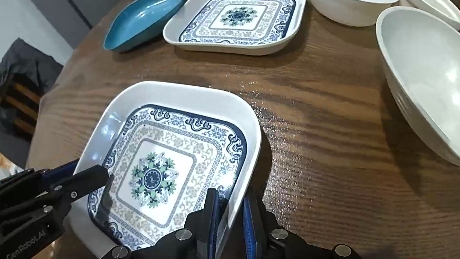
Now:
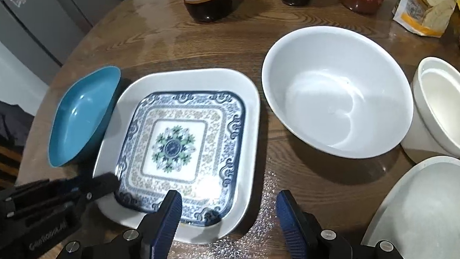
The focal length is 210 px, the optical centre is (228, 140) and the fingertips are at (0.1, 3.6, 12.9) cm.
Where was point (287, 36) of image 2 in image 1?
out of view
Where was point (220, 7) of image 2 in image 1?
out of view
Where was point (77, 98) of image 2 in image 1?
[141, 9]
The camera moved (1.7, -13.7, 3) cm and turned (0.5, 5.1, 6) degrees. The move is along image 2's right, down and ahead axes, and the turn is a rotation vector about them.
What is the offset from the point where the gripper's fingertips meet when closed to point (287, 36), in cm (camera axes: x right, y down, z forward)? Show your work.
In image 1: out of view, so can't triangulate
Depth ≈ 14.8 cm
Right of the camera ≈ 4.7 cm
Down from the camera ≈ -8.2 cm
Offset = (right, down, depth) − fingertips = (4.7, -8.2, 14.8) − (0.1, 3.6, 12.9) = (4.6, -11.8, 1.9) cm
Would closing now pinch that exact spot? no
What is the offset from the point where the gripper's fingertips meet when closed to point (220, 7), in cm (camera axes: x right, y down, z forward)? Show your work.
In image 1: out of view, so can't triangulate
Depth ≈ 23.2 cm
Right of the camera ≈ -1.1 cm
Down from the camera ≈ -17.2 cm
Offset = (right, down, depth) − fingertips = (-1.1, -17.2, 23.2) − (0.1, 3.6, 12.9) = (-1.2, -20.8, 10.3) cm
Would closing now pinch that exact spot? no
